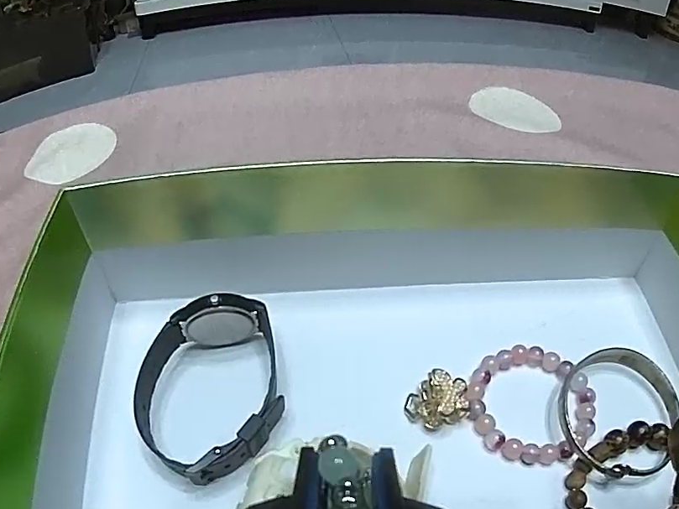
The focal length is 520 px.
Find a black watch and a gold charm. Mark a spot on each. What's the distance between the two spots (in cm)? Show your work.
Black watch: pixel (224, 319), depth ≈ 20.1 cm
Gold charm: pixel (438, 402), depth ≈ 19.4 cm
Gap across the image ≈ 9.0 cm
Depth gap = 20.1 - 19.4 = 0.7 cm
Distance = sqrt(gap across the image^2 + depth gap^2) = sqrt(9.0^2 + 0.7^2) = 9.0 cm
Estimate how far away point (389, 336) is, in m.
0.225
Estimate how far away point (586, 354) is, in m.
0.221
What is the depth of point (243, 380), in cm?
21.0
